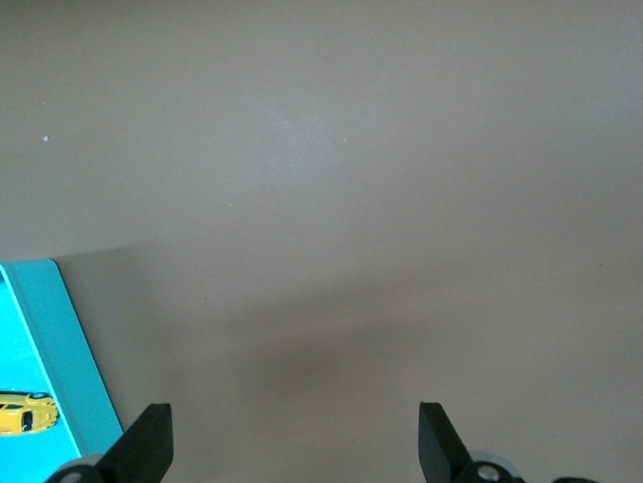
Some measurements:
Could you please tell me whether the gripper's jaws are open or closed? The gripper's jaws are open, with a wide gap between them.
Camera-to-spot at pixel 68,446 range? Answer in millimetres. 549 millimetres.
From the camera, how far is the spot at pixel 16,141? Answer in millimetres. 509 millimetres.
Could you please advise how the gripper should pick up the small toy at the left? Please grasp it gently by its sides and lift it straight up, taking care not to bump the walls around it.
Compute the depth of the spot at pixel 339,212 in camera coordinates. Answer in millimetres. 530 millimetres.
camera to the car at 16,413 distance pls
Answer in millimetres. 500 millimetres.
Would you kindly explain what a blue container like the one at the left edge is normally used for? It is normally used for holding or storing small items.
